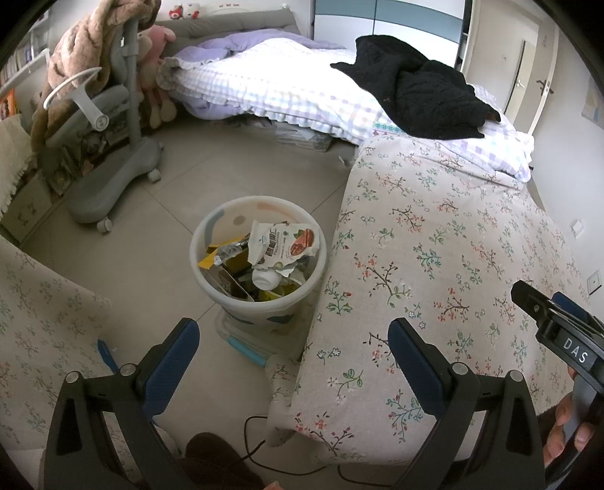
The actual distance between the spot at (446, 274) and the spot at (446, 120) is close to 14.5 in.
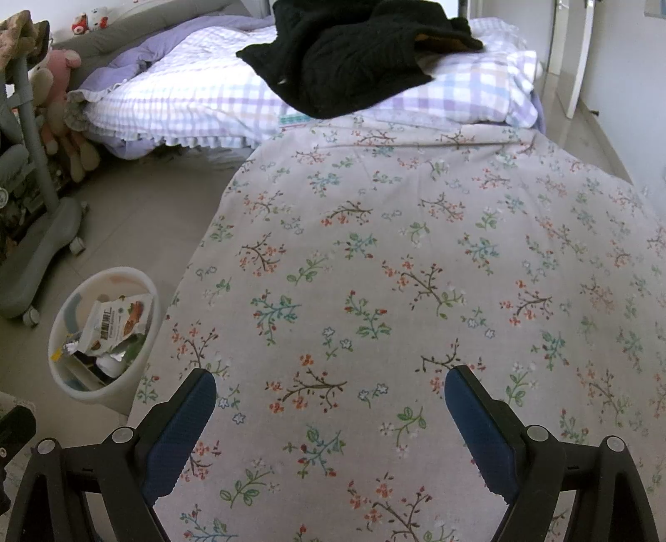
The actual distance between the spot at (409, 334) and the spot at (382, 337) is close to 0.8 in.
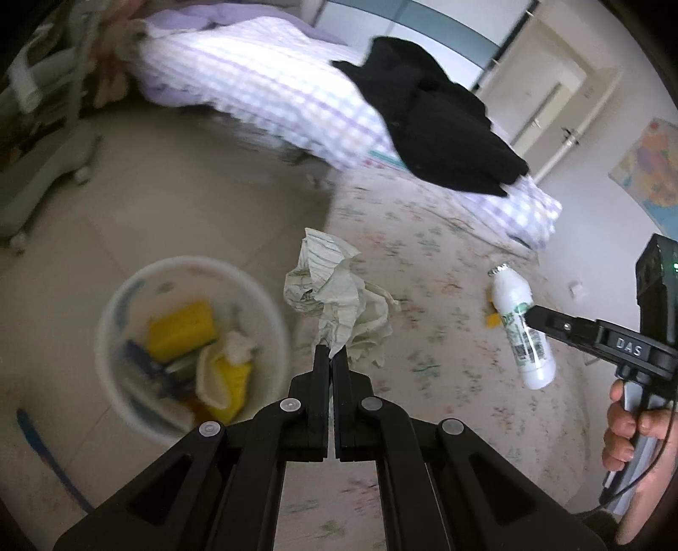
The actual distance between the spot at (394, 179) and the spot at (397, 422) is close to 15.2 in.
